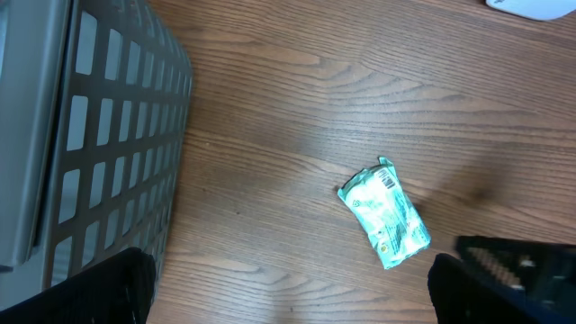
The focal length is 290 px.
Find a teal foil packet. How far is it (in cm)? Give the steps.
Location: (371, 193)
Edges: (360, 172), (412, 254)
Span in the image = sqrt((412 - 360)^2 + (254 - 172)^2) = 97 px
Actual span: about 11.6 cm
Distance from the camera = focal length * actual span / span in the image = 290 * 11.6 / 97 = 34.7 cm
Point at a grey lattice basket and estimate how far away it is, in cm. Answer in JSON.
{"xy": [122, 97], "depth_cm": 17.2}
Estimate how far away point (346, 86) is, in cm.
36.2
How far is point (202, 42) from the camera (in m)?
0.357
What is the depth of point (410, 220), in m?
0.350
